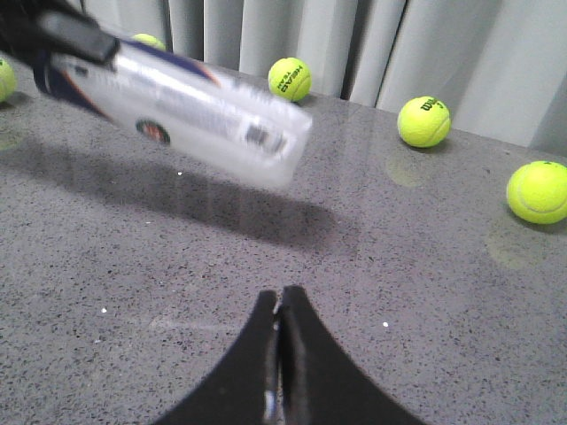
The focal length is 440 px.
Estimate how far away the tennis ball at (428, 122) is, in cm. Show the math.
Actual size ~ 6.7 cm
Edge pixels: (397, 122), (450, 122)
Apparent size = 450 - 397 = 53 px
Distance = focal length * actual size / apparent size = 440 * 6.7 / 53 = 55.6 cm
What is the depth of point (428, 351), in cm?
32.5
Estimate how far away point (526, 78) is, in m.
0.612
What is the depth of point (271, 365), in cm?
7.8
